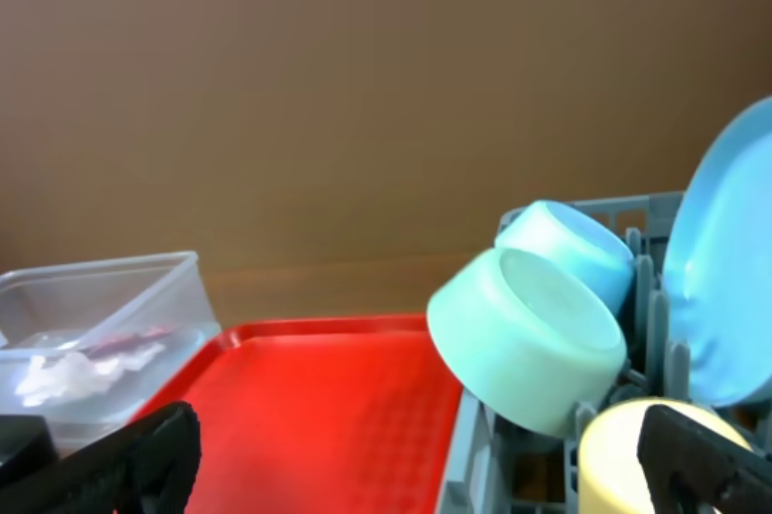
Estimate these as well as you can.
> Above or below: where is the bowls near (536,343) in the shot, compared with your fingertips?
Above
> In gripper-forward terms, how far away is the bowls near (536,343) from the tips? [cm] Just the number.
11.4
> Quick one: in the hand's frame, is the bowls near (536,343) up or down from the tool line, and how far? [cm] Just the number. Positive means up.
-6.0
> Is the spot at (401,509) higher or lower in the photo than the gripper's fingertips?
Lower
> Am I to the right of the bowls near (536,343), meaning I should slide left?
No
